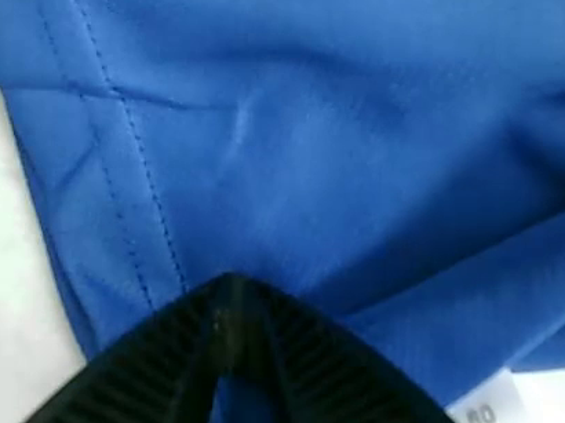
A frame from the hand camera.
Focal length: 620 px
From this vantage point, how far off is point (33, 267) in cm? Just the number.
13.3

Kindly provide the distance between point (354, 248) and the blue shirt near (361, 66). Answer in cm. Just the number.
3.6

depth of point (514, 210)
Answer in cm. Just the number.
12.5

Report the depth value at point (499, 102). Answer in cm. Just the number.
12.1

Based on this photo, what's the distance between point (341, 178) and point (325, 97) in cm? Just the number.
1.6

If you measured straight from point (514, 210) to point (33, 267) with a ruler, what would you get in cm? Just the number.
10.0

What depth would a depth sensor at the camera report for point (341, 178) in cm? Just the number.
12.3

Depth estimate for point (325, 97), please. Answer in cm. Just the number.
12.2

